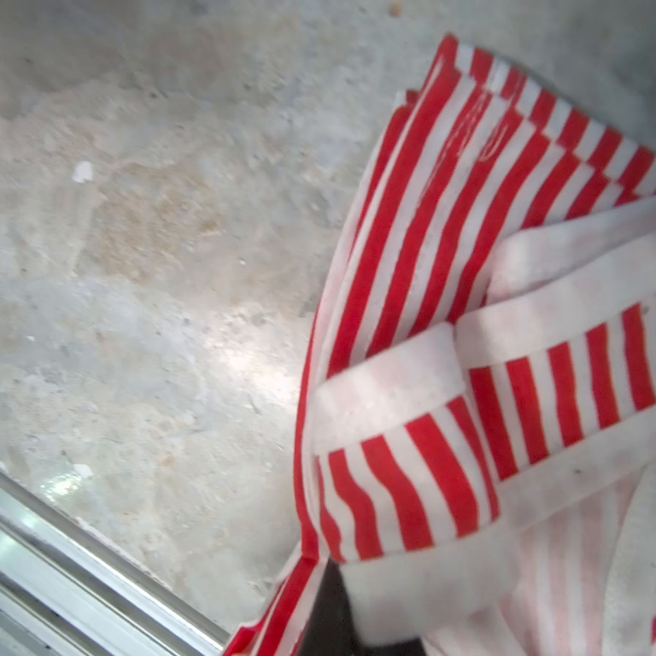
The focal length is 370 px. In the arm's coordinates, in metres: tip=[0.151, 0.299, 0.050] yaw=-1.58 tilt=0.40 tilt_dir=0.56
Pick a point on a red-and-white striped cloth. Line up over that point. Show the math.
Red-and-white striped cloth: pixel (532, 356)
Where the gripper would land: (372, 485)
Error right in the image ≈ 0.048 m
Error up in the image ≈ 0.046 m
Image right, in the arm's axes = (cos(yaw), sin(yaw)) = (cos(-1.58), sin(-1.58)) = (-0.009, -1.000)
Image up, in the arm's axes = (-sin(yaw), cos(yaw)) = (1.000, -0.009)
Move = error right × image right + error up × image up = 0.048 × (-0.009, -1.000) + 0.046 × (1.000, -0.009) = (0.046, -0.048) m
New position = tip + move = (0.151, 0.299) + (0.046, -0.048) = (0.197, 0.251) m
Distance to move = √(0.046² + (-0.048)²) = 0.066 m
Already lined up (within 0.02 m)? 0.066 ≥ 0.02, so no
